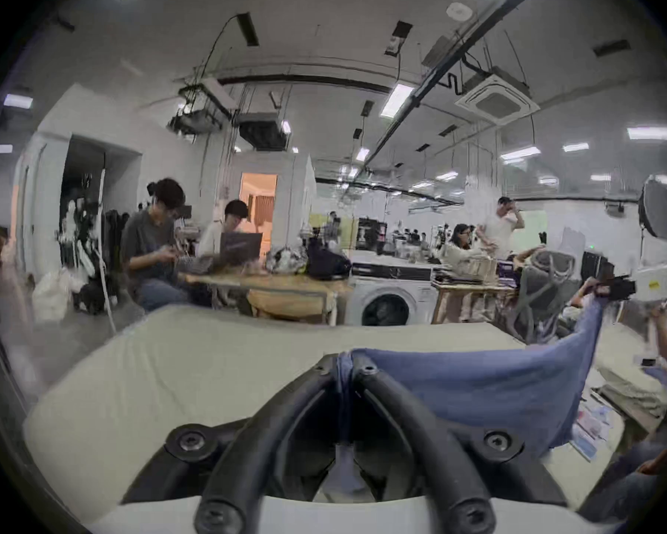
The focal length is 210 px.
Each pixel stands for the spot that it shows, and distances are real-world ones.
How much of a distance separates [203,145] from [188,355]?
20.566 ft

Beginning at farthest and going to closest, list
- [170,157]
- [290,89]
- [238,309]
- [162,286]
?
1. [290,89]
2. [170,157]
3. [238,309]
4. [162,286]

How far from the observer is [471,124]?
4973 mm

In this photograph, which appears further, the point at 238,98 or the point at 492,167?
the point at 492,167

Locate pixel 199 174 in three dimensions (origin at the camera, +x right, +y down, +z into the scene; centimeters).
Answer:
(-377.0, -255.6, 476.7)

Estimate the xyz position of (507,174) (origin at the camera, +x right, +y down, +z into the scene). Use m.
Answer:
(6.277, -3.329, 5.426)

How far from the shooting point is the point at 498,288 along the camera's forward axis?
4.540 ft

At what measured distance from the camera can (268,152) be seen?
5.486 meters

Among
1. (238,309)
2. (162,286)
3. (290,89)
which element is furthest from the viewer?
(290,89)

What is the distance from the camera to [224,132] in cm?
462.8

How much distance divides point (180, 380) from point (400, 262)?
1.386 m

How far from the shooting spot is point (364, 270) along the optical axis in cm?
134.0

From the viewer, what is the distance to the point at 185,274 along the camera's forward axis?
0.996 meters

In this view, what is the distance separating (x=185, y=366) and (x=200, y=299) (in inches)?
29.16

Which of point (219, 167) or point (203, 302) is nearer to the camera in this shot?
point (203, 302)

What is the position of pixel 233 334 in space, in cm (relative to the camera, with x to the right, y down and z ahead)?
(-44.4, 29.9, 84.0)

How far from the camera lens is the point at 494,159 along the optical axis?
4.902 metres

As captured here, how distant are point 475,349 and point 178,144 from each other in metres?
6.455

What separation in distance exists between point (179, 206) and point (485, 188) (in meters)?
7.382

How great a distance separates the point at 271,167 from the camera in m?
5.600

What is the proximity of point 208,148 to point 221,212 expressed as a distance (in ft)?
6.316

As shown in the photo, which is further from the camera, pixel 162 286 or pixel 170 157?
pixel 170 157

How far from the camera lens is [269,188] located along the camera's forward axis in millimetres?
5765
